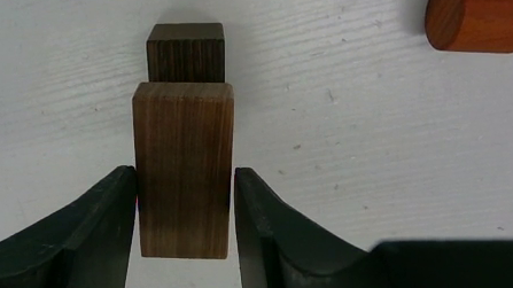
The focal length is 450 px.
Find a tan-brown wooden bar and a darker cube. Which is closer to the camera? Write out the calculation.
Tan-brown wooden bar: pixel (184, 144), depth: about 13.8 cm
Darker cube: pixel (186, 55), depth: about 16.9 cm
Depths: 13.8 < 16.9
Closer to the camera: tan-brown wooden bar
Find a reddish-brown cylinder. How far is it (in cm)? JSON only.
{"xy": [482, 14], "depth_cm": 16.3}
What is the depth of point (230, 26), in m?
0.194
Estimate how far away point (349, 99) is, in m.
0.207
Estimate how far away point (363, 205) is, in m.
0.231
